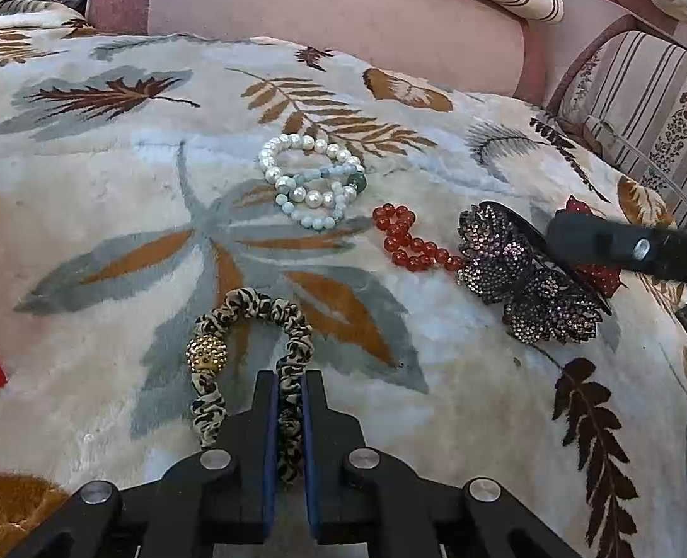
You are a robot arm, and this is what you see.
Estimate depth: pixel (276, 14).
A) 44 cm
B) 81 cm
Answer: A) 44 cm
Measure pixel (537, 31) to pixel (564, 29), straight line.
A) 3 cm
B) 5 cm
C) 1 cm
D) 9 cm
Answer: D) 9 cm
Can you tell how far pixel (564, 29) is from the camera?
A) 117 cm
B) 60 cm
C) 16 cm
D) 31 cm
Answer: B) 60 cm
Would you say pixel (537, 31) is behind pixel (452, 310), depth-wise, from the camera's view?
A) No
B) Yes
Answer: B) Yes
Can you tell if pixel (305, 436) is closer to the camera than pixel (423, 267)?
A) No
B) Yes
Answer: B) Yes
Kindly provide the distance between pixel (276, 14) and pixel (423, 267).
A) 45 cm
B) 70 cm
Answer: A) 45 cm
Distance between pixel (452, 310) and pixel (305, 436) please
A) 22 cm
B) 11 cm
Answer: B) 11 cm
